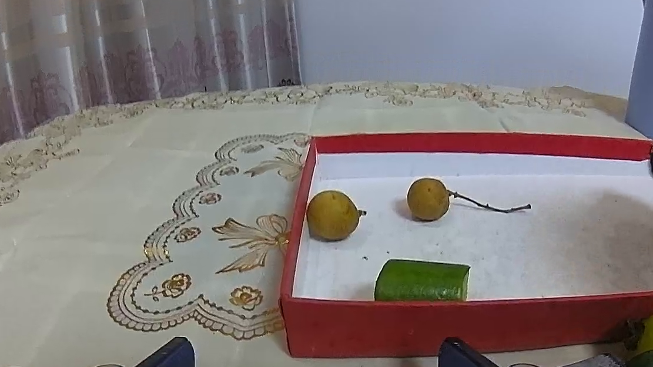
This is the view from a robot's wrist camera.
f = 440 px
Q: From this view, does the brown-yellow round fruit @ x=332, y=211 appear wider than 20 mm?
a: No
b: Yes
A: b
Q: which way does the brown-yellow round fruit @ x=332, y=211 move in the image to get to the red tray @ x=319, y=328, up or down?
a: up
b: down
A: b
